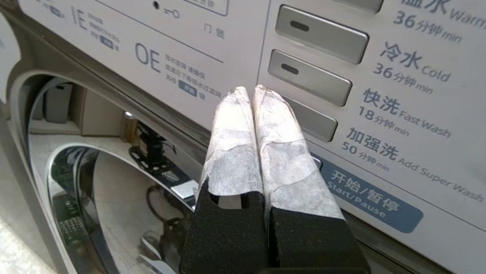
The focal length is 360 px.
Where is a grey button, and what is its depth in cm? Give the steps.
Location: (297, 72)
Endpoints: (270, 60), (348, 95)
Apparent span = √((348 - 270)² + (95 - 60)²) = 85 px
Physical span ≈ 3.4 cm
Depth = focal length × physical span / apparent span = 360 × 3.4 / 85 = 14.4 cm
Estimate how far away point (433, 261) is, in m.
0.149
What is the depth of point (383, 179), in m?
0.144
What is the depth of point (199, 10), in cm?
16.1
